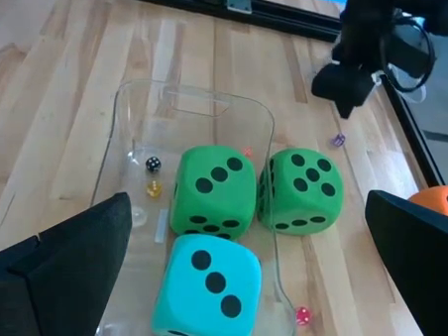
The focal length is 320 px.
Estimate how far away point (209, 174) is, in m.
0.319
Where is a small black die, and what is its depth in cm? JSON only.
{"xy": [153, 164], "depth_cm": 38.8}
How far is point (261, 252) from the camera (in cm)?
37.7
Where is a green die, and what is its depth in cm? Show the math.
Position in the image: (214, 190)
Opposite edges: (175, 187), (254, 195)
Size in the image = √((254 − 175)² + (195 − 187)²) = 79 px
Physical size ≈ 7.8 cm
Depth = focal length × physical size / size in the image = 320 × 7.8 / 79 = 31.6 cm
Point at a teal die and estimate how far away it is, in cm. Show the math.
Position in the image: (207, 299)
Opposite edges: (162, 282), (258, 298)
Size in the image = √((258 − 162)² + (298 − 282)²) = 97 px
Physical size ≈ 7.9 cm
Depth = focal length × physical size / size in the image = 320 × 7.9 / 97 = 26.1 cm
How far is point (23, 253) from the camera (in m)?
0.067
